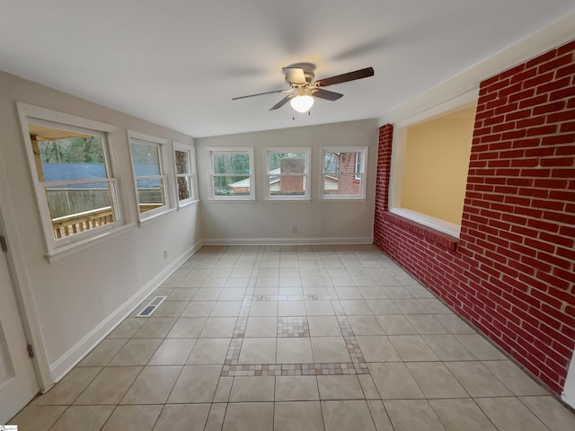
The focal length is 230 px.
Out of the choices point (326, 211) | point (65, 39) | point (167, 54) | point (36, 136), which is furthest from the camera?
point (326, 211)

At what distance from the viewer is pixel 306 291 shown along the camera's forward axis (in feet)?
9.65

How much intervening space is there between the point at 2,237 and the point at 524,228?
3.53 m

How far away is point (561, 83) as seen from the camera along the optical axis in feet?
4.93

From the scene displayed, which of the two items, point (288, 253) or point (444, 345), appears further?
point (288, 253)

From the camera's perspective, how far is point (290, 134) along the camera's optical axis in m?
4.43

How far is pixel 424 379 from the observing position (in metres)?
1.69

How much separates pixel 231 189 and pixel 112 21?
3.69 meters

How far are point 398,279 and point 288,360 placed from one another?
2050 mm

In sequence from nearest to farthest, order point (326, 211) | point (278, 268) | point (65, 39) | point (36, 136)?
point (65, 39)
point (36, 136)
point (278, 268)
point (326, 211)

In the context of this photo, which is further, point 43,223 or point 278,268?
point 278,268

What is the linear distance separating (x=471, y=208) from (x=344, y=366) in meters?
1.87

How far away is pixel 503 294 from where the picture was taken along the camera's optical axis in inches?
75.6

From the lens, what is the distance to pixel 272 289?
9.82 ft

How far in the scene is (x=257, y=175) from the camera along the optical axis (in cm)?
457

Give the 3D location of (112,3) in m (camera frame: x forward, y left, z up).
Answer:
(0.98, 0.74, 0.90)

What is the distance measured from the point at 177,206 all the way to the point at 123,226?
4.11 ft

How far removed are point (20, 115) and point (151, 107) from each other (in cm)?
109

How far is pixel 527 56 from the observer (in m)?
1.67

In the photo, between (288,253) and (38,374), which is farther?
(288,253)

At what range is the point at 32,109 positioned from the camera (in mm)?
1571

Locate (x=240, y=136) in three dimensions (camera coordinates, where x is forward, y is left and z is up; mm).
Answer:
(4445, 902, 1521)

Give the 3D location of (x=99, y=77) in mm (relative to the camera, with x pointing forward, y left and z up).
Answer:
(1644, 1331, 975)
